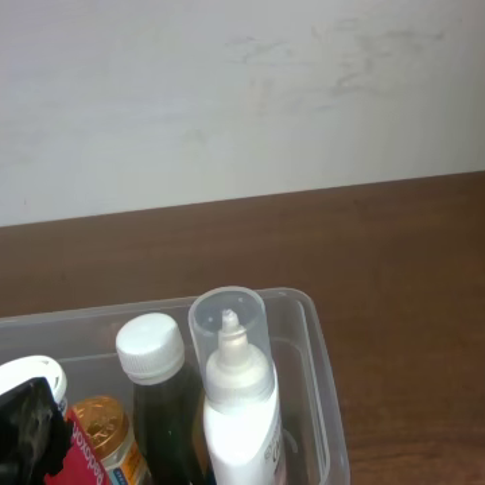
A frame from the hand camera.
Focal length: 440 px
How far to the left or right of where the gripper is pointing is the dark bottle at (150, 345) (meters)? Left by 0.052 m.
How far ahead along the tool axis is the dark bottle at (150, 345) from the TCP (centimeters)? About 8.9 cm.
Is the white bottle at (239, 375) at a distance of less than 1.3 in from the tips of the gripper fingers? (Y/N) N.
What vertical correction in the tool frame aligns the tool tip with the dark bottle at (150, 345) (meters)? Down by 0.055 m.
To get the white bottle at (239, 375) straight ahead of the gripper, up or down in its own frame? Down.
